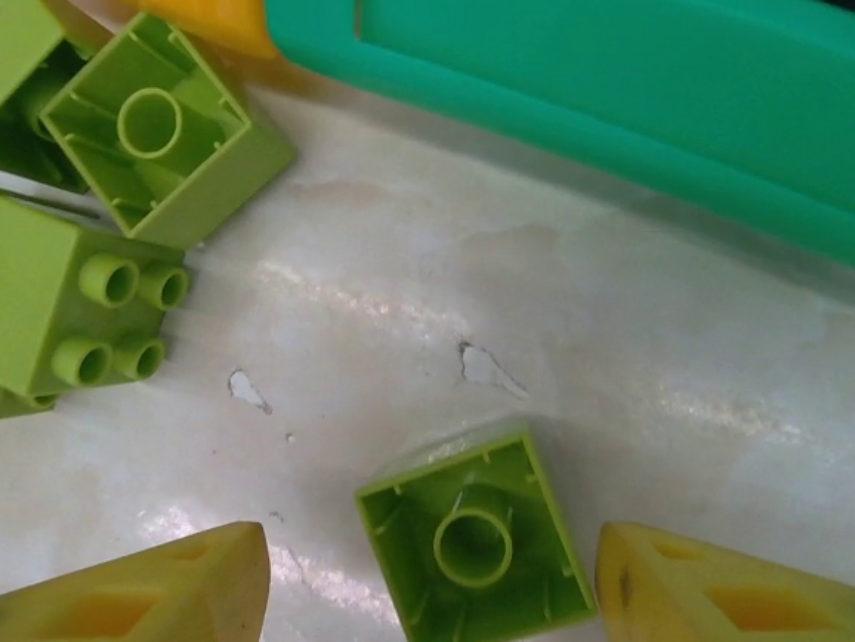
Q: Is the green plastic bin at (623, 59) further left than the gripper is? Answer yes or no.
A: no
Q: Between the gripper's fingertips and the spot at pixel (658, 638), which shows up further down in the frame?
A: The spot at pixel (658, 638) is further down in the frame.
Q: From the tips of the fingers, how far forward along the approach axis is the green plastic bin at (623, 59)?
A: 12 millimeters along the approach axis.
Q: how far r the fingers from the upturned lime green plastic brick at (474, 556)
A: The gap is 13 millimeters.
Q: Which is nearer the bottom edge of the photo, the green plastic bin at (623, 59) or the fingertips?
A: The fingertips are closer to the bottom edge than the green plastic bin at (623, 59).
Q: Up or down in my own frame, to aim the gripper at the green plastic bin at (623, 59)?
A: Move up.
